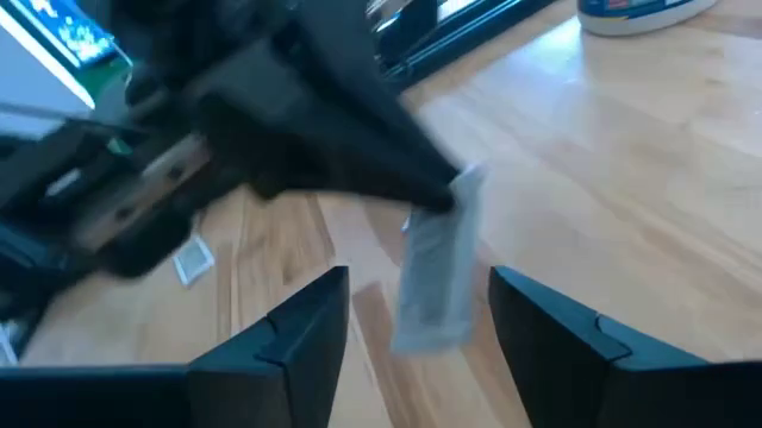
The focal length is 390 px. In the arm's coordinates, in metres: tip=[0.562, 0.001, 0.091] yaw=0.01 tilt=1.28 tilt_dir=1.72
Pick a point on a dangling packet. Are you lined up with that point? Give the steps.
Dangling packet: at (435, 268)
Spot straight below the gripper: (427, 284)
Gap right in the picture ≈ 0.003 m
Gap up in the picture ≈ 0.004 m
Picture right, in the arm's axes = (cos(yaw), sin(yaw)) = (cos(0.01), sin(0.01)) = (1.000, 0.010)
Picture up, in the arm's axes = (-sin(yaw), cos(yaw)) = (-0.010, 1.000)
Move = gap right × picture right + gap up × picture up = 0.003 × (1.000, 0.010) + 0.004 × (-0.010, 1.000) = (0.003, 0.004) m
Goal = tip + move = (0.562, 0.001) + (0.003, 0.004) = (0.565, 0.005) m
Distance to move = √(0.003² + 0.004²) = 0.005 m
Lined up (within 0.02 m)? 0.005 < 0.02, so yes
